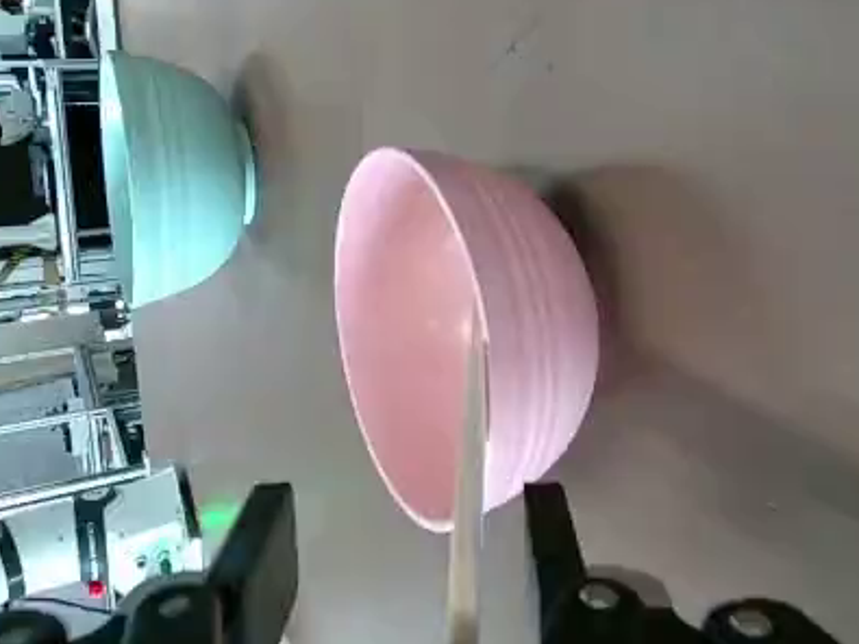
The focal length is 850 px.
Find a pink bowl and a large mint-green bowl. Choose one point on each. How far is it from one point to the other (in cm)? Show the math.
Pink bowl: pixel (407, 264), depth ≈ 31.4 cm
Large mint-green bowl: pixel (177, 151), depth ≈ 58.3 cm
Difference in the image plane ≈ 18.7 cm
Depth difference = 58.3 - 31.4 = 26.9 cm
Straight-line distance = sqrt(difference in the image plane^2 + depth difference^2) = sqrt(18.7^2 + 26.9^2) = 32.8 cm
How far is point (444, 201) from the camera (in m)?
0.226
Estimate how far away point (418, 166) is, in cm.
24.0
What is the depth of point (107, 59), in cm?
63.3
